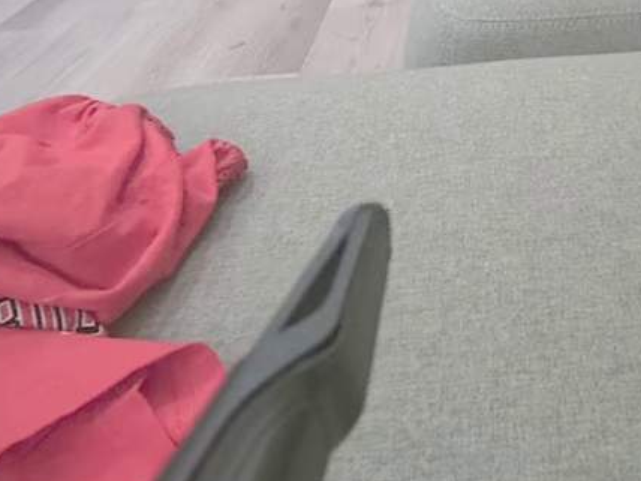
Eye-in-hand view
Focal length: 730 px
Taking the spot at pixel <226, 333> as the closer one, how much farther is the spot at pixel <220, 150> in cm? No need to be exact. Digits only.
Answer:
7
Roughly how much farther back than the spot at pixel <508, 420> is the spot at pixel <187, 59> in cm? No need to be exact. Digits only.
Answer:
125
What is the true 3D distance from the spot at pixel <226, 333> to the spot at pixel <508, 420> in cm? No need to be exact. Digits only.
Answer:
11
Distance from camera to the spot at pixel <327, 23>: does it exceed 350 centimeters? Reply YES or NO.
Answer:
NO
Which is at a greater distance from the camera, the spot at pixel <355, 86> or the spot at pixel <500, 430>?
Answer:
spot at pixel <355, 86>
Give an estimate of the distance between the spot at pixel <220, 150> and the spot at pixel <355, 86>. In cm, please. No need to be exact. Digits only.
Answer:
13
